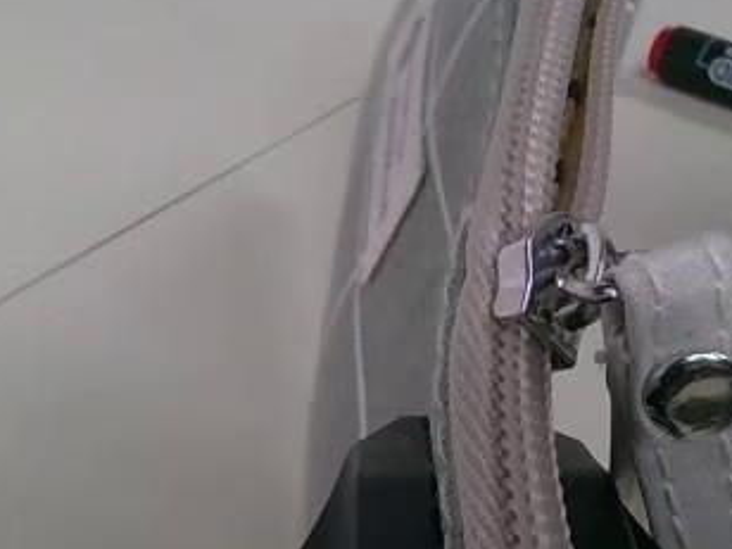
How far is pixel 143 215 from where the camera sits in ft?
0.982

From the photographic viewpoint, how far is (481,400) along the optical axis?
0.230 feet

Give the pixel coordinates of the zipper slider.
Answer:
(545, 269)

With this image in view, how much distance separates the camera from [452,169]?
116mm

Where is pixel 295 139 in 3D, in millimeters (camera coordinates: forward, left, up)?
(324, 23, 45)

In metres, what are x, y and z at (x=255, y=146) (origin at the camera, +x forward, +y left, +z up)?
(0.324, 0.037, 0.043)

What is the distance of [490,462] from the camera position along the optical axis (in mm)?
67

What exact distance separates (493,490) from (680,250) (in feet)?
0.073

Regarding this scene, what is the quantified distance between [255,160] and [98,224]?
55mm

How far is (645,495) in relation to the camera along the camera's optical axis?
0.071 meters

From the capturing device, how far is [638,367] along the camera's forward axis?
6.8cm

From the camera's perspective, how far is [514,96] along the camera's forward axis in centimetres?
8.4

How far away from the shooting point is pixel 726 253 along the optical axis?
0.069 m
